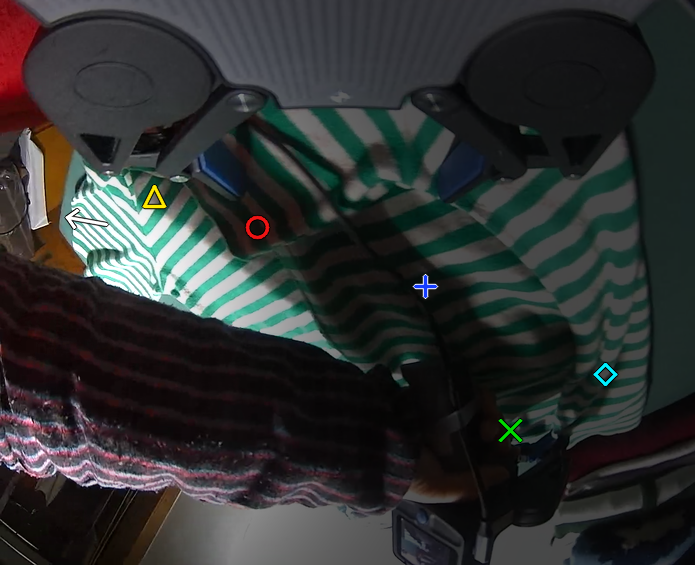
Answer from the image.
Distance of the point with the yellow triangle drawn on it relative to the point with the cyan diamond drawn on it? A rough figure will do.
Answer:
approx. 38 centimetres
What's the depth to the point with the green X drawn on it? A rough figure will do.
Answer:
approx. 19 centimetres
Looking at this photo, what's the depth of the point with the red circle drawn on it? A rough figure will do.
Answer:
approx. 18 centimetres
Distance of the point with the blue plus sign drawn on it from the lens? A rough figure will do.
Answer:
approx. 18 centimetres
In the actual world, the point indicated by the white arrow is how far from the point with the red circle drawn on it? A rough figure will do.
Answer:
approx. 33 centimetres
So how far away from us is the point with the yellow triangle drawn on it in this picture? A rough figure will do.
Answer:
approx. 22 centimetres
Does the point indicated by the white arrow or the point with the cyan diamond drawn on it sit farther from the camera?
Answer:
the point indicated by the white arrow
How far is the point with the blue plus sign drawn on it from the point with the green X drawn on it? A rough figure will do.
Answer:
approx. 13 centimetres
